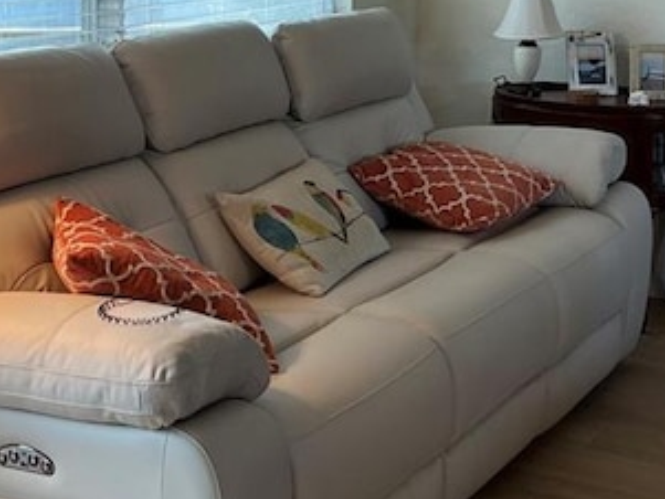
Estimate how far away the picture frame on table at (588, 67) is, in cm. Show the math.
Edges: (591, 31), (591, 94)
Actual span ≈ 20.3 cm
Apparent span = 94 − 31 = 63 px
Focal length ≈ 1340 px
Distance from the camera = focal length × actual span ÷ apparent span = 1340 × 20.3 ÷ 63 = 431.8 cm
